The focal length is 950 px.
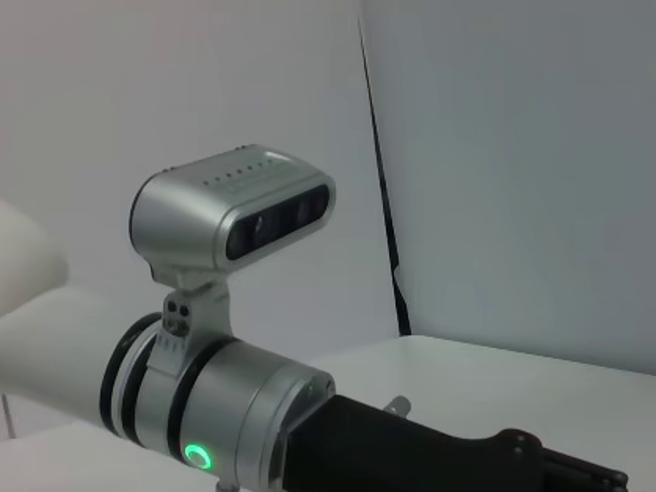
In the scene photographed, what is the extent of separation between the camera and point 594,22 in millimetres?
702

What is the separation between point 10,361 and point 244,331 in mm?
510

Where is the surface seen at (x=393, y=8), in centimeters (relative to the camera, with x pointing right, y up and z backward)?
(6.2, 22.4, -91.0)

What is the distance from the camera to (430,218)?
3.071ft

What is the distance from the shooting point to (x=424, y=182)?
3.050ft

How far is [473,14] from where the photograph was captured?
2.670 ft

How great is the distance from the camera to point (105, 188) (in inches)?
33.46

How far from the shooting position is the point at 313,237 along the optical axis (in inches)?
37.52

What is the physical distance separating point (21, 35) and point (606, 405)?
550 mm

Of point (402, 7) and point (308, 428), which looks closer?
point (308, 428)

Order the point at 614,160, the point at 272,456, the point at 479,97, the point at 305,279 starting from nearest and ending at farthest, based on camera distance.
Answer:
1. the point at 272,456
2. the point at 614,160
3. the point at 479,97
4. the point at 305,279

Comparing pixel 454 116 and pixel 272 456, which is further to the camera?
pixel 454 116

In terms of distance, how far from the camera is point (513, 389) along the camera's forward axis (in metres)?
0.749

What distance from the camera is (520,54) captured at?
2.542ft

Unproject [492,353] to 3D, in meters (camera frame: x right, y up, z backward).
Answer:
(0.153, -0.101, -0.878)

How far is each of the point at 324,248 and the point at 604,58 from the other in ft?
1.189

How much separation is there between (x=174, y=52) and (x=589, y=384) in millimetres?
464

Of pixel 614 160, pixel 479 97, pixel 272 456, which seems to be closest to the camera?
pixel 272 456

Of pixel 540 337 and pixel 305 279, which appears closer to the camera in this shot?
pixel 540 337

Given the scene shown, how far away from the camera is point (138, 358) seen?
39.8 centimetres

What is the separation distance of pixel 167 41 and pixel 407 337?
0.384 m

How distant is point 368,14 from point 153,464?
0.492 metres

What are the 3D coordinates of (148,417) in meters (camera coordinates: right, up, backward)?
(-0.073, -0.070, -0.391)
